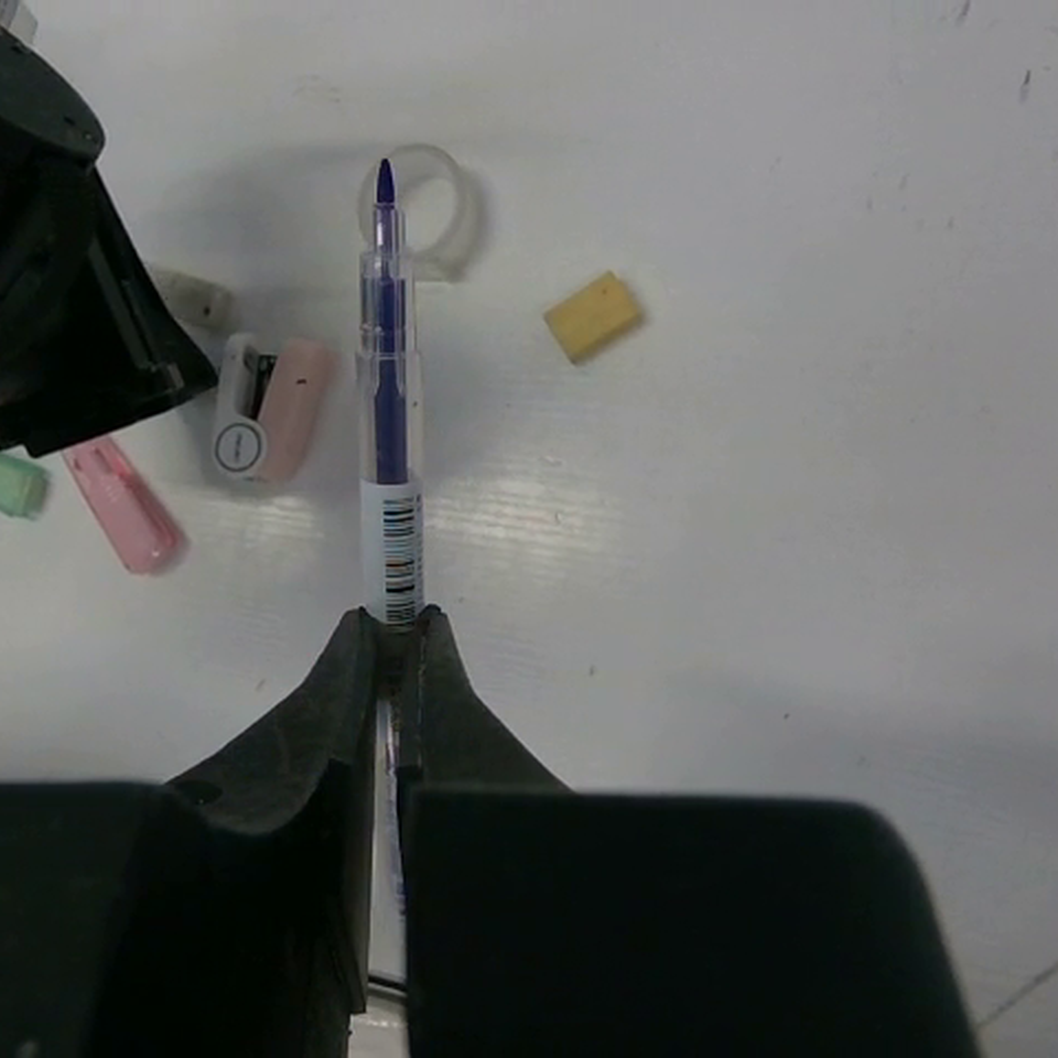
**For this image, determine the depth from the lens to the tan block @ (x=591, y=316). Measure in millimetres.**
~341 millimetres

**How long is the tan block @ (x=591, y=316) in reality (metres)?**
~0.035 metres

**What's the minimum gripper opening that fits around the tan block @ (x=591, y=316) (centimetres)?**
~2.5 centimetres

